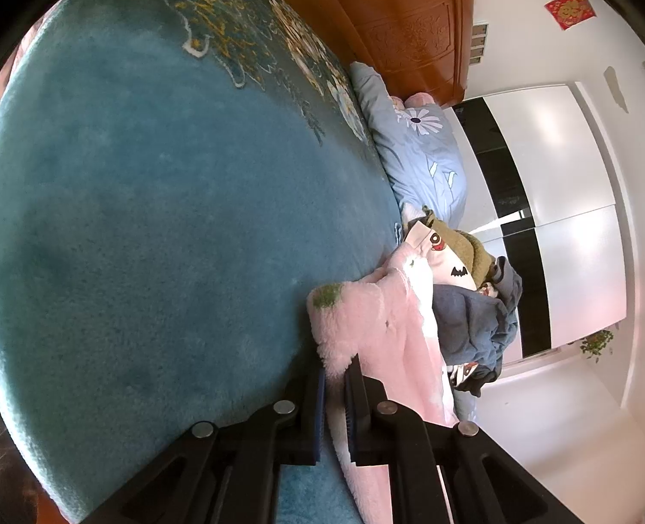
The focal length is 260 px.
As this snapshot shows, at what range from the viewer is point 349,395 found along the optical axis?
0.082 metres

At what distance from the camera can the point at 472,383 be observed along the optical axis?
542 millimetres

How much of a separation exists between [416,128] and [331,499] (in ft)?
4.014

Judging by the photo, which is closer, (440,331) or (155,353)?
(155,353)

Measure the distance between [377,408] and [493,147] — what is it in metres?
2.105

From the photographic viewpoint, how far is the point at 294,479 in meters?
0.084

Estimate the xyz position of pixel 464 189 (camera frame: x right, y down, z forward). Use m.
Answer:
(0.638, -0.341, 1.054)

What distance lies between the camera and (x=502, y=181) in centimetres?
153.8

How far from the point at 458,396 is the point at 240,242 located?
89.7cm

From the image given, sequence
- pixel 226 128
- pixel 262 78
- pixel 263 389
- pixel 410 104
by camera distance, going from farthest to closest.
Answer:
pixel 410 104, pixel 262 78, pixel 226 128, pixel 263 389

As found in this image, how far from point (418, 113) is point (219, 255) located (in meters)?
1.253

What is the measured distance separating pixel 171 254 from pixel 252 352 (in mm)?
47

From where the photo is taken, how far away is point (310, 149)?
0.219m

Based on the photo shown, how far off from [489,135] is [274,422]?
84.71 inches

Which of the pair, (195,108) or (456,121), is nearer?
(195,108)

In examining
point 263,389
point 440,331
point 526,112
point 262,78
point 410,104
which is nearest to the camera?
point 263,389

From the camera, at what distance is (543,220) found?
56.82 inches

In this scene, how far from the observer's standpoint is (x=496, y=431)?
78.26 inches

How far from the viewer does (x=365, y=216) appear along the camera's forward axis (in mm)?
328

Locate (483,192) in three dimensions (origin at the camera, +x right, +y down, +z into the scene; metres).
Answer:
(1.147, -0.529, 1.613)

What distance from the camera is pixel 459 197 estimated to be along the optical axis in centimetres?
104.0

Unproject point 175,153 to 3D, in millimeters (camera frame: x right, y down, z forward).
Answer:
(-56, -43, 85)

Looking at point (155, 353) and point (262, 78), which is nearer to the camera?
point (155, 353)
